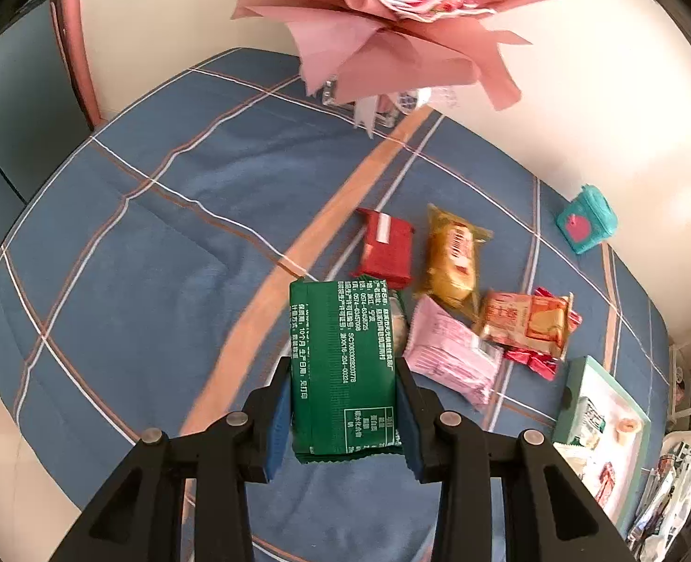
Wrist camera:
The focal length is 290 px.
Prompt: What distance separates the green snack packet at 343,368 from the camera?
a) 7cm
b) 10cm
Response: b

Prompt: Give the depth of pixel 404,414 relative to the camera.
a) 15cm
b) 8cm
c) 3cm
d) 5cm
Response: b

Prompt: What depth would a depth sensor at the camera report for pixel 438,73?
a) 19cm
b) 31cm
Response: a

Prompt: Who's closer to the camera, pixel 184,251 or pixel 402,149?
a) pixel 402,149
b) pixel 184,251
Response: b

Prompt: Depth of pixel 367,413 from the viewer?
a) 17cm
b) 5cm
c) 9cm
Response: c

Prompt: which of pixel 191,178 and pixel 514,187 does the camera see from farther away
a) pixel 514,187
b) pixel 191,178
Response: a

